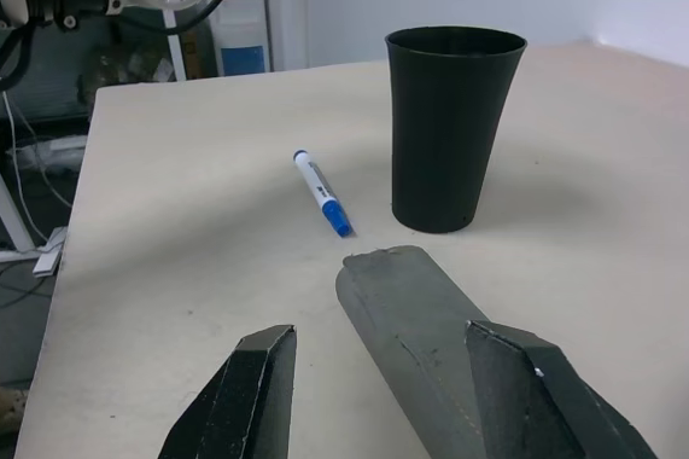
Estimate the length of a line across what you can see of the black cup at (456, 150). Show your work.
Actual size ≈ 13.2 cm
Edge pixels: (456, 27), (456, 230)
Size in the image = 230 - 27 = 203 px
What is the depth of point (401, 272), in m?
0.239
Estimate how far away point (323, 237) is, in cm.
32.2
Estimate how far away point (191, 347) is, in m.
0.246
